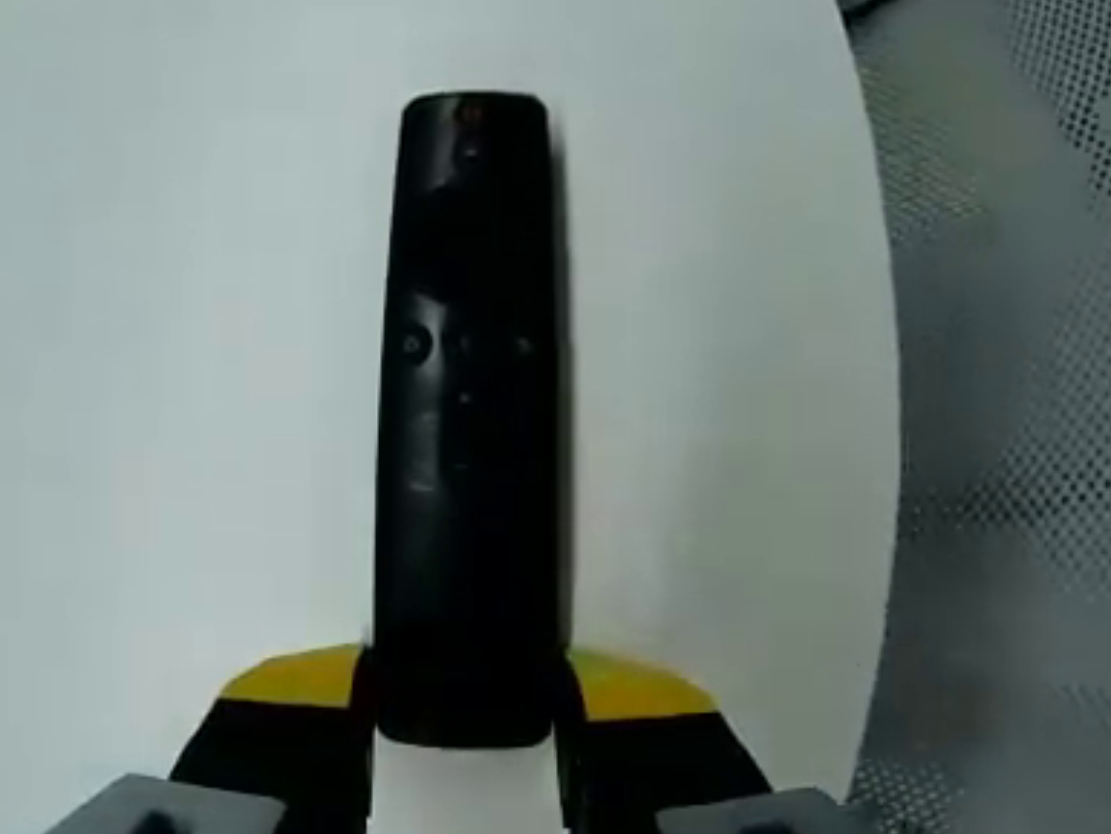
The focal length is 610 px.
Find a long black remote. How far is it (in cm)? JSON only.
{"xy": [466, 486], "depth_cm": 11.5}
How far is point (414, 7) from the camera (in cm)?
17.5
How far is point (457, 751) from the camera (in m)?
0.12
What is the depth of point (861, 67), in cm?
16.4
